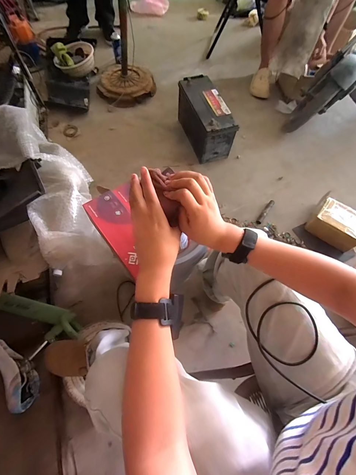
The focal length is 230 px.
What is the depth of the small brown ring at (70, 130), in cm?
131.5
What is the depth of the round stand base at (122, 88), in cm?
142.1
